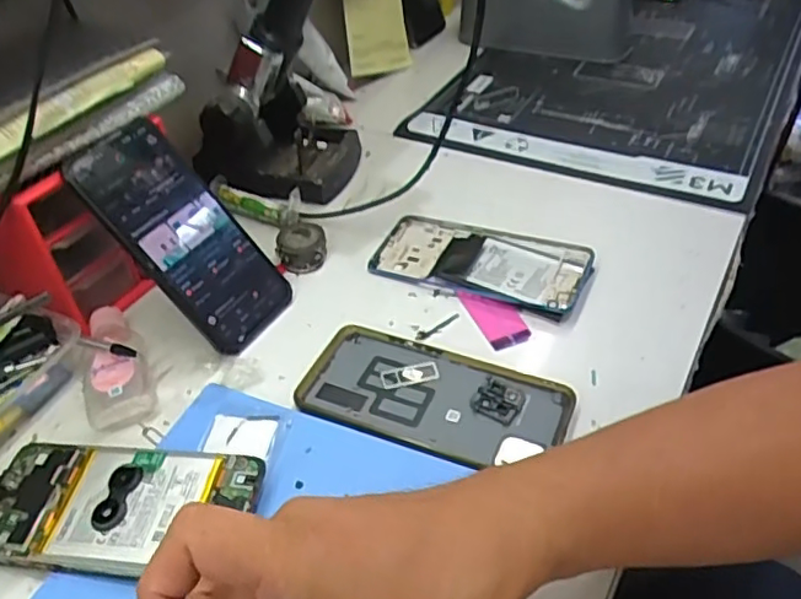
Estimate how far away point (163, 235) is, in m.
0.480
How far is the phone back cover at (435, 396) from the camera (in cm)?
43.6
